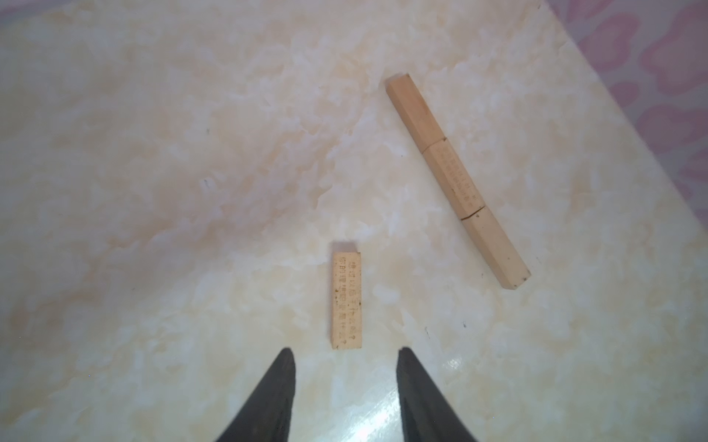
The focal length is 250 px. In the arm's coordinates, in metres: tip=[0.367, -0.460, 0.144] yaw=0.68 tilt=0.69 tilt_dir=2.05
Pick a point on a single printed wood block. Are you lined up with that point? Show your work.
Single printed wood block: at (347, 300)
Spot straight below the gripper: (323, 311)
Offset right in the picture ≈ 0.020 m
Offset up in the picture ≈ 0.010 m
Picture right, in the arm's axes = (cos(yaw), sin(yaw)) = (cos(0.68), sin(0.68)) = (0.778, 0.629)
Picture up, in the arm's axes = (-sin(yaw), cos(yaw)) = (-0.629, 0.778)
Move = offset right × picture right + offset up × picture up = 0.020 × (0.778, 0.629) + 0.010 × (-0.629, 0.778) = (0.009, 0.020) m
Target = tip + move = (0.367, -0.460) + (0.009, 0.020) = (0.376, -0.440) m
Length of the move = √(0.009² + 0.020²) = 0.022 m
Lined up (within 0.02 m)? 0.022 ≥ 0.02, so no
